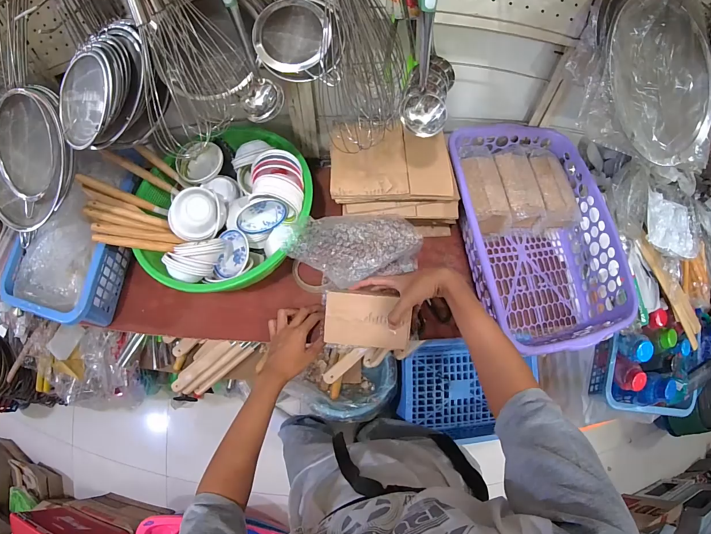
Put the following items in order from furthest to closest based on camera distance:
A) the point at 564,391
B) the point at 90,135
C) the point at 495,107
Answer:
the point at 564,391, the point at 495,107, the point at 90,135

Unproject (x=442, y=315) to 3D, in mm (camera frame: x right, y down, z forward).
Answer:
(164, 91, 643)

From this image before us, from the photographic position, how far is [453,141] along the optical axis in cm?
63.1

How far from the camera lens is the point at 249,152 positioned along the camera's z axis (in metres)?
0.581

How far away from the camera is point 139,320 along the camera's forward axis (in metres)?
0.609

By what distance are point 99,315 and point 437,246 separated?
705 millimetres

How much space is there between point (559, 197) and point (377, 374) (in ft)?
2.307

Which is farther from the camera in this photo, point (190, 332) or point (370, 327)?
point (190, 332)

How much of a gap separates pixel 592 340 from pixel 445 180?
1.224 ft

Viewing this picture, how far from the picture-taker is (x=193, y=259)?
52.2 cm

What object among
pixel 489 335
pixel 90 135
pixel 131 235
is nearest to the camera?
pixel 90 135

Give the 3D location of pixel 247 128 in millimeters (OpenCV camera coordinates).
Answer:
(-208, -269, 628)

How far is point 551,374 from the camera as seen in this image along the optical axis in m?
1.045

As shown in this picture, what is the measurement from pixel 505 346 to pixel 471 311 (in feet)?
0.227

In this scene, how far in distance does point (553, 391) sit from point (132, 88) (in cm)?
135.0

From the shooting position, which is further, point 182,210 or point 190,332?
point 190,332

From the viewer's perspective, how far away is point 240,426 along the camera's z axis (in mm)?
445

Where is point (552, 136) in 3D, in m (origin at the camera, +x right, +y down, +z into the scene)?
(0.459, -0.288, 0.680)

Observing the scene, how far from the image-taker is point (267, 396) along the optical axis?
1.611 ft

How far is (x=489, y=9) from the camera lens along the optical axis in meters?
0.406

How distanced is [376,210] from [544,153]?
430 mm

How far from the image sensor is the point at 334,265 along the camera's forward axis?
541mm

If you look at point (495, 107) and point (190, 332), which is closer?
point (190, 332)
